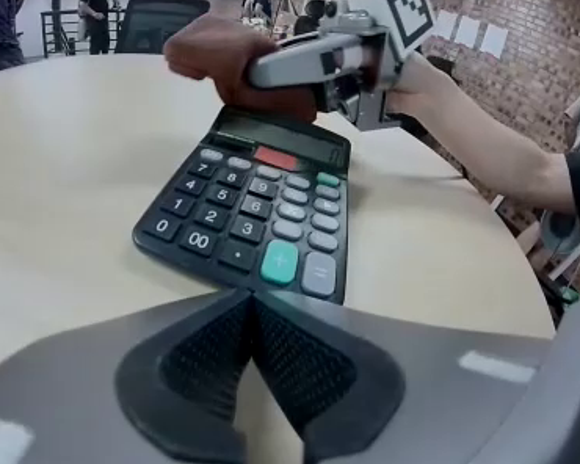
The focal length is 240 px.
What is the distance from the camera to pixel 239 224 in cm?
13.5

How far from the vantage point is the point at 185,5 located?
734mm

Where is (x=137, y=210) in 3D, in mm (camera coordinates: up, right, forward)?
(11, -103, 140)

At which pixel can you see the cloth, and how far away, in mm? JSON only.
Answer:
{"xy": [215, 58], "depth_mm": 133}

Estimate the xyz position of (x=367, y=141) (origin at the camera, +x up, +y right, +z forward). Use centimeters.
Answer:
(13.8, 12.7, 35.4)

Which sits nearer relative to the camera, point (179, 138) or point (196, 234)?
point (196, 234)

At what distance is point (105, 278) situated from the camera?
10.5 cm

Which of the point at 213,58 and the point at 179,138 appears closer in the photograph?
the point at 213,58

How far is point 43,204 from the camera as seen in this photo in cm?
11.3

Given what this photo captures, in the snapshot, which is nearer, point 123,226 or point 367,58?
point 123,226

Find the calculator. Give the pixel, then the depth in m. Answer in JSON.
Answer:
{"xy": [259, 212], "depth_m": 0.147}

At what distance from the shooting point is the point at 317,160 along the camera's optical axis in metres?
0.19

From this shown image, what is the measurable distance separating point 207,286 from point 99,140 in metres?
0.19

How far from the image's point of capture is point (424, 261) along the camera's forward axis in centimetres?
19.0

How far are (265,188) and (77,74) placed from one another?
19.93 inches

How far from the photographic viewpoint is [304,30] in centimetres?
162.9

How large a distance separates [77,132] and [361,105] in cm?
30.4

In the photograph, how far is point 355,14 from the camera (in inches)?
6.03

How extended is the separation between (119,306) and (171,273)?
0.03 m
